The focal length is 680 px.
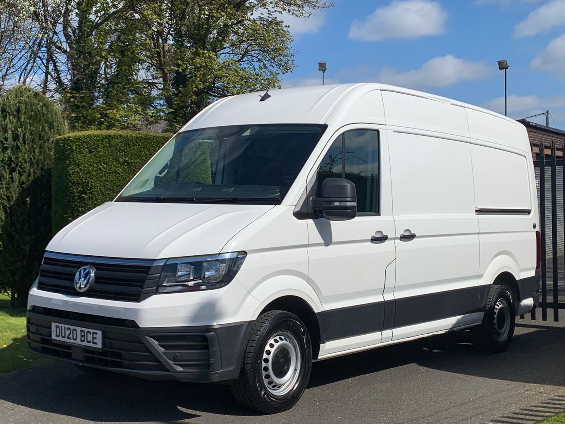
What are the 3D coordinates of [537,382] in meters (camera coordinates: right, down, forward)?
(2.45, 1.64, 6.49)

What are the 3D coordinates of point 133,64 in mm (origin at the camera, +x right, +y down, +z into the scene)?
(-5835, -5784, 26531)

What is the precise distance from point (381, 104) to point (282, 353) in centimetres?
259

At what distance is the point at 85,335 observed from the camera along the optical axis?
4.94 metres

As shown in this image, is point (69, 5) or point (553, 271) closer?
point (553, 271)

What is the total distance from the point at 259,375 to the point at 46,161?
6.11 meters

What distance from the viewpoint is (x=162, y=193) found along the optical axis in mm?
5871

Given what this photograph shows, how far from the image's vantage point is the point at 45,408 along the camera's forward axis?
5375 mm

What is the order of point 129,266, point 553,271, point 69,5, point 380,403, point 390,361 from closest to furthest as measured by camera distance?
1. point 129,266
2. point 380,403
3. point 390,361
4. point 553,271
5. point 69,5

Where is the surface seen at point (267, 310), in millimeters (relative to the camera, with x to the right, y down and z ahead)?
(-116, 751, 5156)

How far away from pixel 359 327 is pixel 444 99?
295 cm

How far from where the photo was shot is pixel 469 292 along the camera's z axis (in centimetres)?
726

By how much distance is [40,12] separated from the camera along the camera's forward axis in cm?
2342

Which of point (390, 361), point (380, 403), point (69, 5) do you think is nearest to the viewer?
point (380, 403)

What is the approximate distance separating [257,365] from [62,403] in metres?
1.76

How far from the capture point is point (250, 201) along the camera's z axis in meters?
5.35

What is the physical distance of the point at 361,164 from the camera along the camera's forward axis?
239 inches

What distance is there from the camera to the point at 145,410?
535cm

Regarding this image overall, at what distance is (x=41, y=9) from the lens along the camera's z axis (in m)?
23.6

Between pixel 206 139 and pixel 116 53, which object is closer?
pixel 206 139

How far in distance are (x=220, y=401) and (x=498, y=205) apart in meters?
4.12

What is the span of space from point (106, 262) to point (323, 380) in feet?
8.45

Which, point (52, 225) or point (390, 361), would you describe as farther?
point (52, 225)
